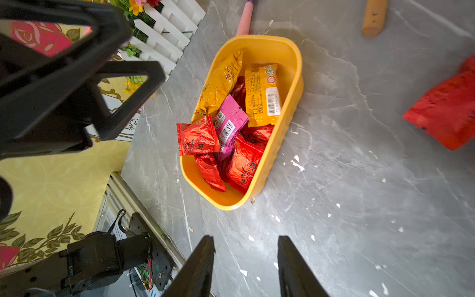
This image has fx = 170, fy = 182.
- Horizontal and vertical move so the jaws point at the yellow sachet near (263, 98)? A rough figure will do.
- right 3 centimeters, then up 4 centimeters
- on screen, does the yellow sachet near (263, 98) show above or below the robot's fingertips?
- above
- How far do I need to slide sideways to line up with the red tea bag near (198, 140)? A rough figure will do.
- left 7 centimeters
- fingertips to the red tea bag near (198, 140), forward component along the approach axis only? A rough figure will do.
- 18 centimeters
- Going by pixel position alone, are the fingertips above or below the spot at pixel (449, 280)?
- above
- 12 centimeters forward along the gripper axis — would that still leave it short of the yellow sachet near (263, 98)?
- yes
